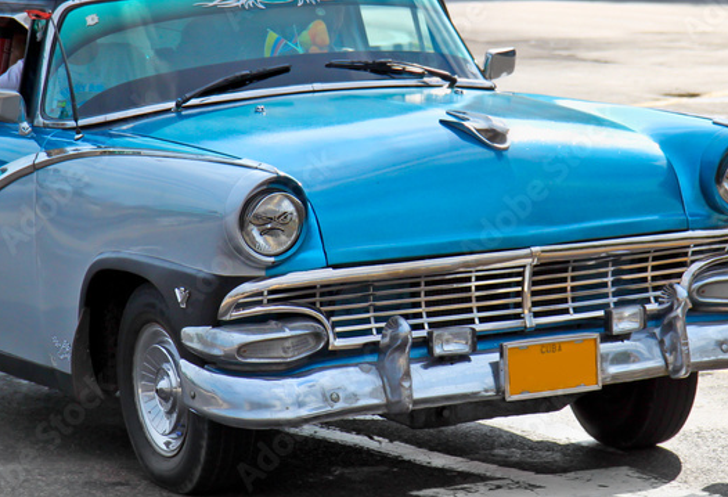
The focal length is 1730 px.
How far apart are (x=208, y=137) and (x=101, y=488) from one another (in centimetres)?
116

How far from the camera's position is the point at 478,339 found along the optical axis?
16.8ft

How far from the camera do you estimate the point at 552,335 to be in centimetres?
518

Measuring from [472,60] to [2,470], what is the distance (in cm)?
230

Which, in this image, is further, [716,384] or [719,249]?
[716,384]

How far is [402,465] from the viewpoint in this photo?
573 centimetres

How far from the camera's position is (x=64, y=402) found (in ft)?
22.4

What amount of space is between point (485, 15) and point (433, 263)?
2559cm

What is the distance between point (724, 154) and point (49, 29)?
2.31 m

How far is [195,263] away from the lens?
4.92 metres

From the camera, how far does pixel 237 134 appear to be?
209 inches

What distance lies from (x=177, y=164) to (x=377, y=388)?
35.3 inches

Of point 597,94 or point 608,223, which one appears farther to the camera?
point 597,94

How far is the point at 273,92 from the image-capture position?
19.2 feet

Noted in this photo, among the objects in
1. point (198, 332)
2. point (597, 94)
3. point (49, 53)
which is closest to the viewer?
point (198, 332)

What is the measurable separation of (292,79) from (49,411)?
173 centimetres

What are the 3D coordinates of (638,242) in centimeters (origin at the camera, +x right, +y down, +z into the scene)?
(85, -2, 533)

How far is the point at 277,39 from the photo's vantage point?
6.05m

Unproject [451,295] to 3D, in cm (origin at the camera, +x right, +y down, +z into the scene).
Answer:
(26, 14, 508)

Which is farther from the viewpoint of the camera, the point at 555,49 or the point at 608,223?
the point at 555,49

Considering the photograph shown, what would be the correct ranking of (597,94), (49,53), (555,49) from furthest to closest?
1. (555,49)
2. (597,94)
3. (49,53)

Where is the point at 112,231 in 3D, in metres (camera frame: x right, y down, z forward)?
(-0.76, -0.05, 5.27)

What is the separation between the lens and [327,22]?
20.3ft
